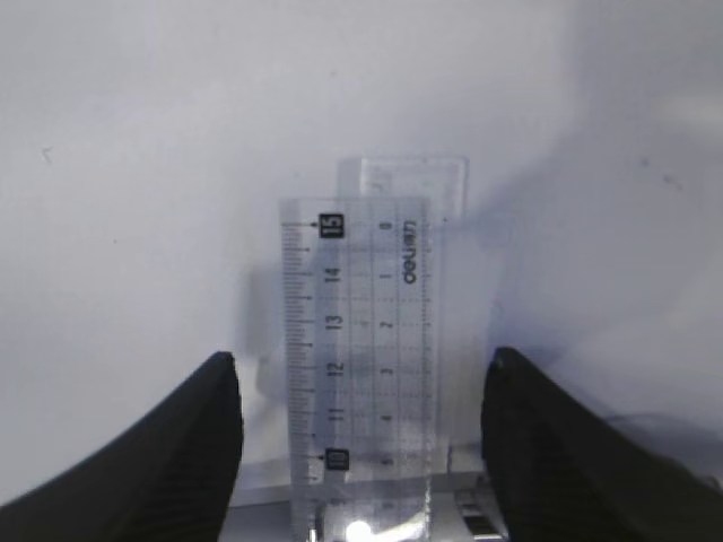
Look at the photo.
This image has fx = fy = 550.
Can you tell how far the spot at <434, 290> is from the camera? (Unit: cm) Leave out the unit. 13
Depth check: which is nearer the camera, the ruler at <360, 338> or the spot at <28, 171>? ruler at <360, 338>
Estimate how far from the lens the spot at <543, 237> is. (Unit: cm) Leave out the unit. 12
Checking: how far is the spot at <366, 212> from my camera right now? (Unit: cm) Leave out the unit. 11
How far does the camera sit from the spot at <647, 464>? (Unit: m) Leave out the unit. 0.08
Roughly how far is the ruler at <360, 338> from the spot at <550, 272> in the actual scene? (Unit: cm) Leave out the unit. 4
